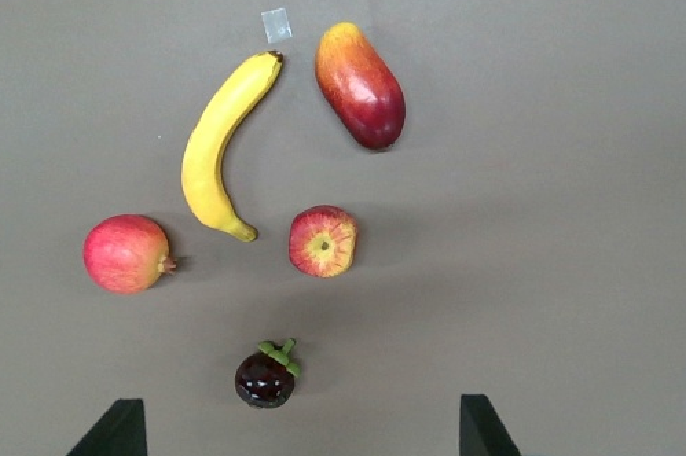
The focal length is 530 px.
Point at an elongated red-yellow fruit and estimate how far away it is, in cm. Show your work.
Location: (355, 78)
Edges: (323, 34), (396, 139)
Span in the image = sqrt((396 - 323)**2 + (139 - 34)**2) = 128 px
Real span ~ 11.7 cm
Distance from the camera = focal length * real span / span in the image = 530 * 11.7 / 128 = 48.4 cm
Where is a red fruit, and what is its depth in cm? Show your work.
Location: (325, 230)
Edges: (323, 205), (323, 276)
Span in the image = 276 - 205 = 71 px
Real span ~ 6.7 cm
Distance from the camera = focal length * real span / span in the image = 530 * 6.7 / 71 = 50.0 cm
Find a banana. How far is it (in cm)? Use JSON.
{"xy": [255, 77], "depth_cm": 49.7}
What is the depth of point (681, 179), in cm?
54.4
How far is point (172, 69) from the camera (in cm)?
52.8
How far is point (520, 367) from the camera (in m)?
0.584
